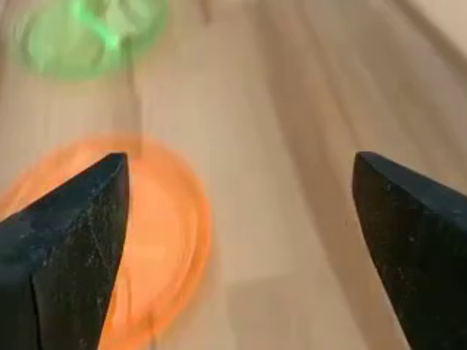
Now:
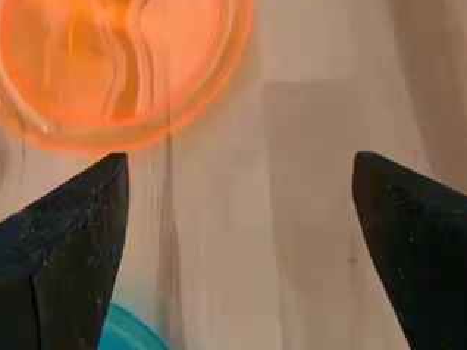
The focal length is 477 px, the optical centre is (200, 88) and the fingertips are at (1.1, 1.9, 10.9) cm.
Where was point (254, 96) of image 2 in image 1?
[219, 296]
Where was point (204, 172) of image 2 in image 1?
out of view
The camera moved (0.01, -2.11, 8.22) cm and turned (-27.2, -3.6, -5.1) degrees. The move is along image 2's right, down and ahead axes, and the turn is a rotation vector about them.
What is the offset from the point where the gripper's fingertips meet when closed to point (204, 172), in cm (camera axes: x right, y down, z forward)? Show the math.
Same point in image 1: out of view, so can't triangulate
Estimated depth ≈ 22.4 cm
Right of the camera = (x − centre x) × depth ÷ focal length = (204 − 200) × 22.4 ÷ 477 = 0.2 cm
Down from the camera = (y − centre y) × depth ÷ focal length = (172 − 88) × 22.4 ÷ 477 = 3.9 cm
Offset = (right, down, depth) − fingertips = (0.2, 3.9, 22.4) − (1.1, 1.9, 10.9) = (-0.9, 2.0, 11.5) cm
Between the fingers? no
